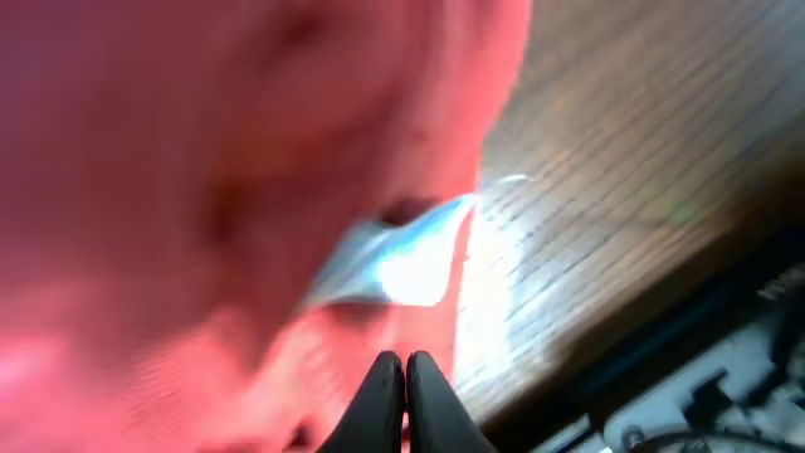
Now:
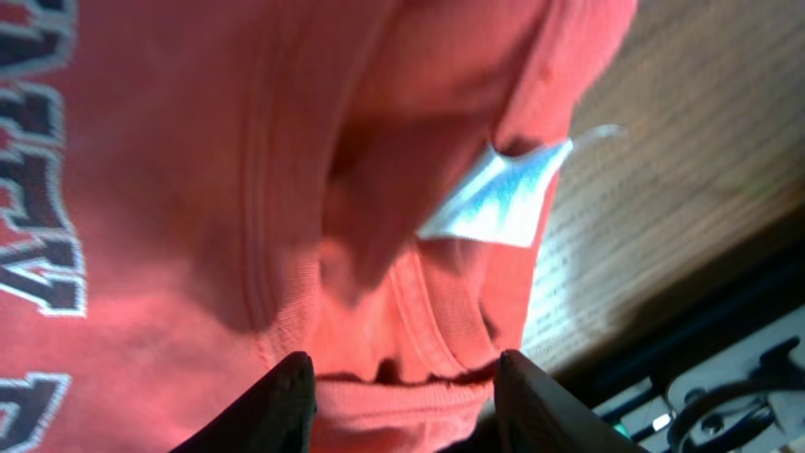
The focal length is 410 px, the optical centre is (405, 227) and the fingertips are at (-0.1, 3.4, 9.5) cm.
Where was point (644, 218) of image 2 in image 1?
[573, 252]
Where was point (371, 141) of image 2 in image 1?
[244, 200]
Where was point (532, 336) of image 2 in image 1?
[468, 378]
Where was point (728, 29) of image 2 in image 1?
[640, 63]
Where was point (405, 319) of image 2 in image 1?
[311, 385]
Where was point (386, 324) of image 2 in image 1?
[291, 391]
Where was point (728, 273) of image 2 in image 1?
[661, 302]
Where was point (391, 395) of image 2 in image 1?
out of view
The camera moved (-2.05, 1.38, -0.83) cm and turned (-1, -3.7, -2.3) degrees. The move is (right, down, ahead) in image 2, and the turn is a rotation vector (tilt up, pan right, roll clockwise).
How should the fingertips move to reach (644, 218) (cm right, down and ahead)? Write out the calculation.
Same point in image 1: (573, 252)
Lens distortion: small
Without the rotation = (573, 252) rotated by (1, 3.7, 2.3) degrees = (604, 253)
Shift in x = 604 − 644 = -40 px
Pixels from centre = 604 − 405 = 199 px
Depth = (focal length × move right − pixels from centre × move ahead) / shift = (410 × (-2.05) − 199 × (-0.83)) / (-40) = (-840.5 − (-165.17)) / (-40) = -675.33 / (-40) = 16.9 cm
Right of the camera = (x − centre x) × depth / focal length = (644 − 405) × 16.9 / 410 = 9.9 cm
Down from the camera = (y − centre y) × depth / focal length = (218 − 227) × 16.9 / 410 = -0.4 cm
From the fingertips = (right, down, depth) − fingertips = (9.9, -0.4, 16.9) − (-0.1, 3.4, 9.5) = (10.0, -3.8, 7.4) cm
Would the fingertips close on that exact spot? no
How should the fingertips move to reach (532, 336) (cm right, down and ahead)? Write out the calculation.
Same point in image 1: (468, 378)
Lens distortion: small
Without the rotation = (468, 378) rotated by (1, 3.7, 2.3) degrees = (489, 375)
Shift in x = 489 − 532 = -43 px
Pixels from centre = 489 − 405 = 84 px
Depth = (focal length × move right − pixels from centre × move ahead) / shift = (410 × (-2.05) − 84 × (-0.83)) / (-43) = (-840.5 − (-69.72)) / (-43) = -770.78 / (-43) = 17.9 cm
Right of the camera = (x − centre x) × depth / focal length = (532 − 405) × 17.9 / 410 = 5.5 cm
Down from the camera = (y − centre y) × depth / focal length = (336 − 227) × 17.9 / 410 = 4.8 cm
From the fingertips = (right, down, depth) − fingertips = (5.5, 4.8, 17.9) − (-0.1, 3.4, 9.5) = (5.6, 1.4, 8.4) cm
Would the fingertips close on that exact spot? no
